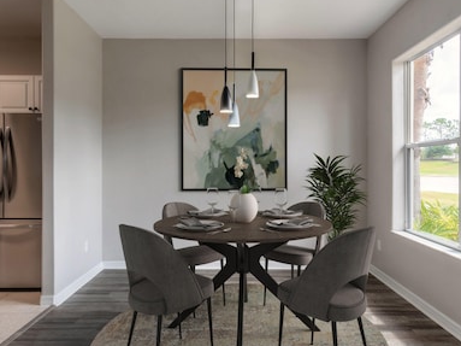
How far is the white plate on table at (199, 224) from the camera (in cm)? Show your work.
Edges: (175, 223), (224, 228)
True size ≈ 31.2 cm
Apparent size = sqrt((224 - 175)^2 + (228 - 223)^2) = 49 px
Focal length ≈ 350 px
Distance = focal length * true size / apparent size = 350 * 31.2 / 49 = 222.9 cm
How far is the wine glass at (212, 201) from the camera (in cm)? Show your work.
Edges: (214, 187), (212, 216)
True size ≈ 36.2 cm
Apparent size = sqrt((214 - 212)^2 + (216 - 187)^2) = 29 px
Distance = focal length * true size / apparent size = 350 * 36.2 / 29 = 436.9 cm
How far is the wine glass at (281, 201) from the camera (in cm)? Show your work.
Edges: (282, 188), (280, 211)
True size ≈ 29.7 cm
Apparent size = sqrt((282 - 280)^2 + (211 - 188)^2) = 23 px
Distance = focal length * true size / apparent size = 350 * 29.7 / 23 = 452.0 cm
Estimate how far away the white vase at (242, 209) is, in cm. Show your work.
Edges: (243, 192), (243, 223)
True size ≈ 22.1 cm
Apparent size = 223 - 192 = 31 px
Distance = focal length * true size / apparent size = 350 * 22.1 / 31 = 249.5 cm
